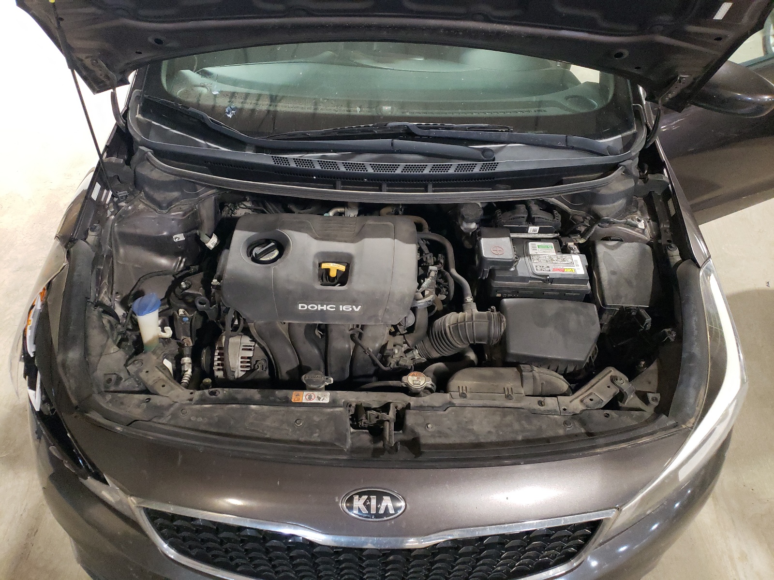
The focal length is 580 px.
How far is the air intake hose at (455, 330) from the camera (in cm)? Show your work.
Edges: (417, 345), (505, 323)
True size ~ 22.3 cm
Size in pixels = sqrt((505 - 417)**2 + (345 - 323)**2) = 91 px
Distance from the camera = focal length * true size / size in pixels = 580 * 22.3 / 91 = 142.1 cm
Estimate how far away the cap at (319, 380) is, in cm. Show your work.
Edges: (301, 379), (333, 379)
True size ~ 6.7 cm
Size in pixels = 333 - 301 = 32 px
Distance from the camera = focal length * true size / size in pixels = 580 * 6.7 / 32 = 121.4 cm
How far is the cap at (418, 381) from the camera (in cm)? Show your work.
Edges: (402, 383), (433, 383)
True size ~ 6.6 cm
Size in pixels = 433 - 402 = 31 px
Distance from the camera = focal length * true size / size in pixels = 580 * 6.6 / 31 = 123.5 cm
